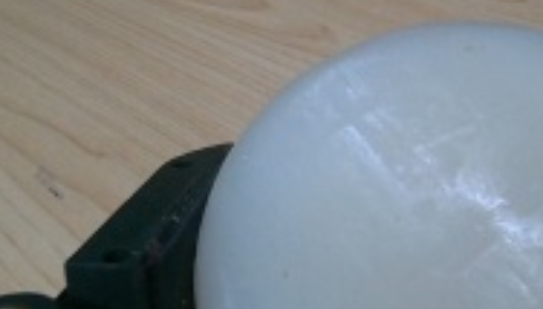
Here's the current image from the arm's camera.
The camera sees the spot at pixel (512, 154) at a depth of 6.5 cm.
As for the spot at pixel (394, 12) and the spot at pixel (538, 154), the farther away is the spot at pixel (394, 12).
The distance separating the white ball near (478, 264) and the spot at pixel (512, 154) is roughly 1.3 cm.
